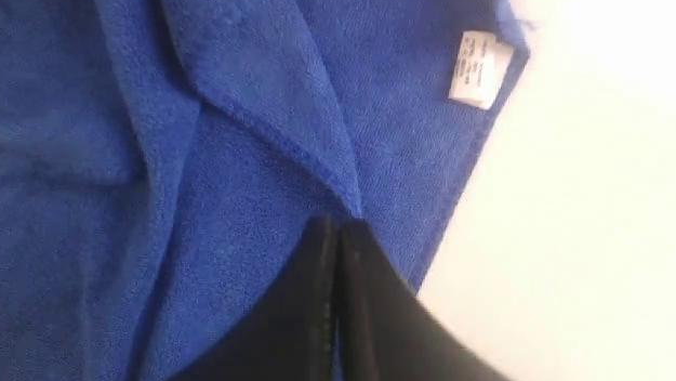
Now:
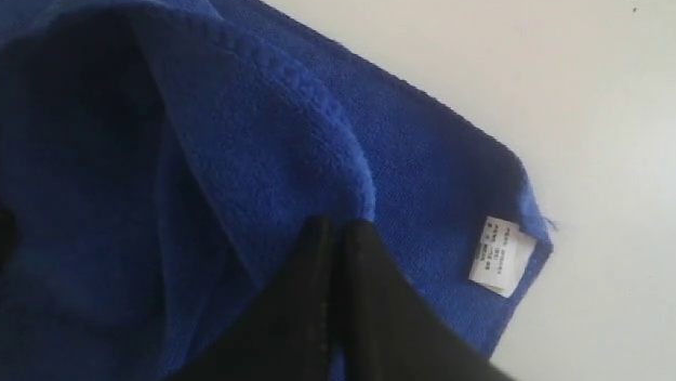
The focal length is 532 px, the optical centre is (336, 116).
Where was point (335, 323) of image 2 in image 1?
on the gripper
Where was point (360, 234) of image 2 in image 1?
on the gripper
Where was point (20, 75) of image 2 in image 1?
out of view
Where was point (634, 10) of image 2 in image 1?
out of view
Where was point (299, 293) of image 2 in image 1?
on the gripper
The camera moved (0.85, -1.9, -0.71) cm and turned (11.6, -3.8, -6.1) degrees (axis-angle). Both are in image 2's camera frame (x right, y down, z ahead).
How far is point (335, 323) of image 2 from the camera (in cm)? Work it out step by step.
In image 1: it moves with the camera, so can't triangulate
Depth by eye ≈ 10.2 cm
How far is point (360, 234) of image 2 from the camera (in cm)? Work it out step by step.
In image 1: it moves with the camera, so can't triangulate
Depth by eye ≈ 10.6 cm
